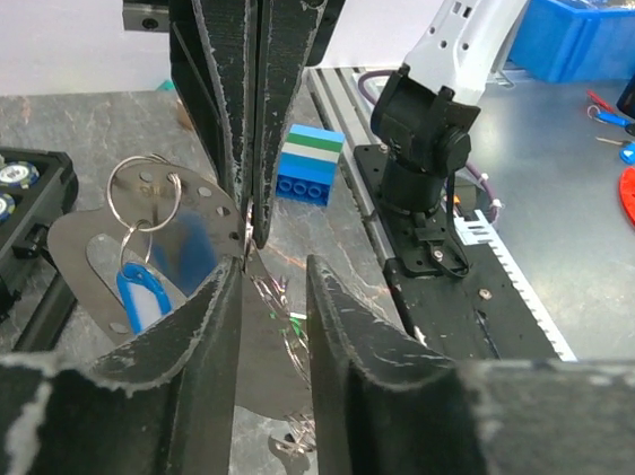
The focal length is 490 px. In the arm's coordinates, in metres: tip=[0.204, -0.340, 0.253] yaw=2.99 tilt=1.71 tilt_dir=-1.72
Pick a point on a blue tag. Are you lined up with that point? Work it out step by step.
Blue tag: at (146, 302)
Going straight down, the gripper lands at: (272, 309)
Gap right in the picture: about -0.043 m
Gap up in the picture: about 0.002 m
Picture right, in the arm's axes = (cos(yaw), sin(yaw)) = (cos(2.99), sin(2.99)) = (-0.989, 0.151)
Picture up, in the arm's axes = (-sin(yaw), cos(yaw)) = (-0.151, -0.989)
Move = gap right * picture right + gap up * picture up = -0.043 * (-0.989, 0.151) + 0.002 * (-0.151, -0.989) = (0.042, -0.008) m
New position = tip + move = (0.204, -0.340) + (0.042, -0.008) = (0.246, -0.348) m
Distance to move = sqrt(0.042^2 + (-0.008)^2) = 0.043 m
Lined up (within 0.02 m)? 0.043 >= 0.02, so no
